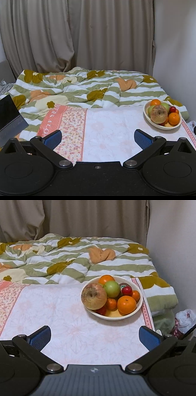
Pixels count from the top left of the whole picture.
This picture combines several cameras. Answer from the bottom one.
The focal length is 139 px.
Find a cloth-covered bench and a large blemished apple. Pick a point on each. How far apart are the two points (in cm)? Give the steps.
Cloth-covered bench: at (62, 321), depth ≈ 40.6 cm
Large blemished apple: at (94, 296), depth ≈ 36.5 cm
Difference in the image plane ≈ 12.2 cm
Depth difference = 40.6 - 36.5 = 4.1 cm
Distance = √(difference in the image plane² + depth difference²) = √(12.2² + 4.1²) = 12.9 cm
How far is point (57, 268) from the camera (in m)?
0.915
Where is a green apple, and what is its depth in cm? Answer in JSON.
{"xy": [111, 289], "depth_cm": 41.5}
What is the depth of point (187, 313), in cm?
72.1
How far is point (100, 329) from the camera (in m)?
0.385
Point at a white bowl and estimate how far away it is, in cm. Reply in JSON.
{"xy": [139, 305], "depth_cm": 40.7}
